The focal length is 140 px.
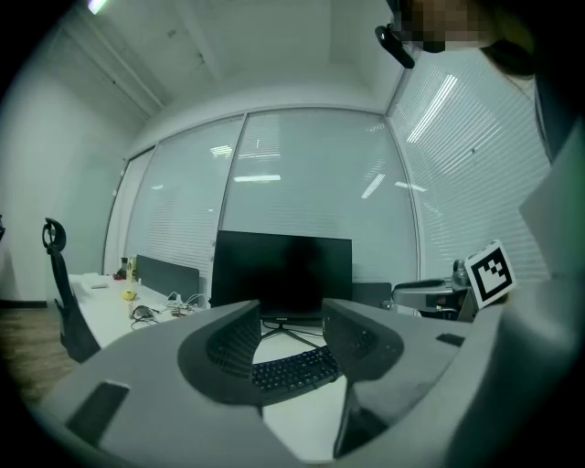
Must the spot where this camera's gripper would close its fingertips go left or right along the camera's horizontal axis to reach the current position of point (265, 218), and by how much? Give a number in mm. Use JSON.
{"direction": "left", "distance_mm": 167}

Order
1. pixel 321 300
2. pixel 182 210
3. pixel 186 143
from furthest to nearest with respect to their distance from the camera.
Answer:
1. pixel 186 143
2. pixel 182 210
3. pixel 321 300

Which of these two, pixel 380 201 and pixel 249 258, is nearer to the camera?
pixel 249 258

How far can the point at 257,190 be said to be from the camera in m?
0.83

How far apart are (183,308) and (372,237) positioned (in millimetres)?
1114

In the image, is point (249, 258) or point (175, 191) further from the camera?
point (175, 191)

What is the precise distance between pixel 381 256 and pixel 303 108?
126.6 centimetres

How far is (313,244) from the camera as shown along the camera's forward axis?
574 mm

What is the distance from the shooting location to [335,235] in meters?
0.73

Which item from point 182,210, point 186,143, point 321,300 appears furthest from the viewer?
point 186,143

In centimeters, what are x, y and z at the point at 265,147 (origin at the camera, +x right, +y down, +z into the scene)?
(-19.6, -62.0, 89.1)

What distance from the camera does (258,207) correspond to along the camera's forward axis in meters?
0.81

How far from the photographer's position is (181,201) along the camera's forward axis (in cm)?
90.0

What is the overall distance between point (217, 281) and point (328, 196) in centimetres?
71.4

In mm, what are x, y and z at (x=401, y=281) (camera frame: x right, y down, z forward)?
(618, 270, 643)

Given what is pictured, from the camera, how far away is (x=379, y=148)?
0.80 metres

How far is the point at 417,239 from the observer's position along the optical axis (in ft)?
2.13

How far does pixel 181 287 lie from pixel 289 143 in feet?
3.96

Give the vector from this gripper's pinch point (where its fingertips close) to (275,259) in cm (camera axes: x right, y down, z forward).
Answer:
(-7.7, 5.0, 43.6)

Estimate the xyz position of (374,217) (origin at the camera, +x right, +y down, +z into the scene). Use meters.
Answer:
(0.470, -0.095, 0.727)

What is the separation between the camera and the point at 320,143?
852 millimetres

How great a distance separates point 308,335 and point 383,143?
1.30 metres

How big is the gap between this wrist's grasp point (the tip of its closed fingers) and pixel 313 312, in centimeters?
48.6

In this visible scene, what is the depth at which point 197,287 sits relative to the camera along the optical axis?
71.1cm

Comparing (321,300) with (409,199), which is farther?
(409,199)

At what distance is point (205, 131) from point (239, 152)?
1.971ft

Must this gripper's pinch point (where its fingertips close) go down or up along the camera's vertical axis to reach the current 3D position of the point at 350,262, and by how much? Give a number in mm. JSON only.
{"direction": "down", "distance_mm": 75}
